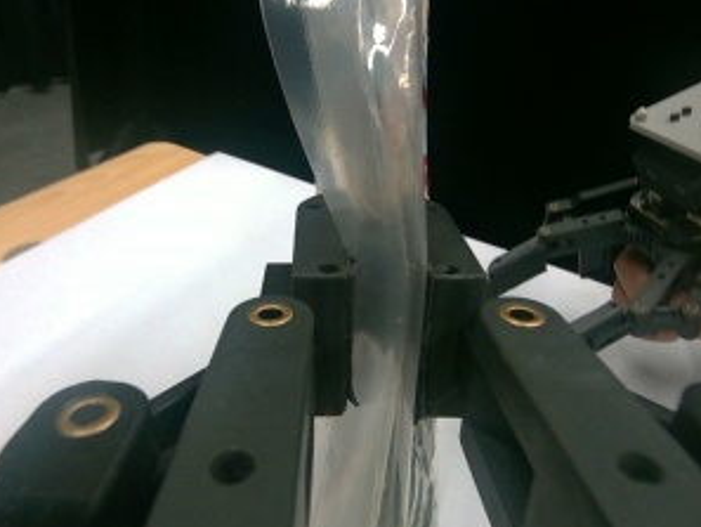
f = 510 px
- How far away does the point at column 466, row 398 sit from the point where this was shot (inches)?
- 3.5 inches
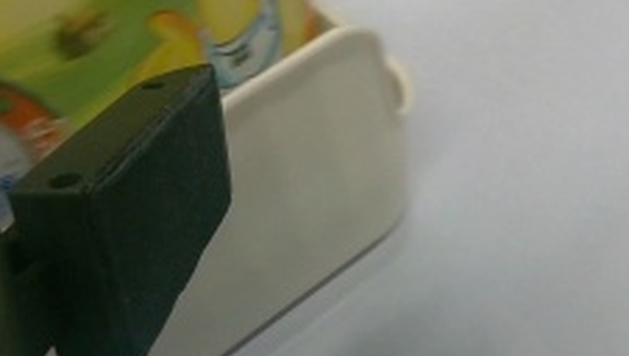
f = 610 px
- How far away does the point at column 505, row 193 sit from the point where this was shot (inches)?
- 7.7 inches
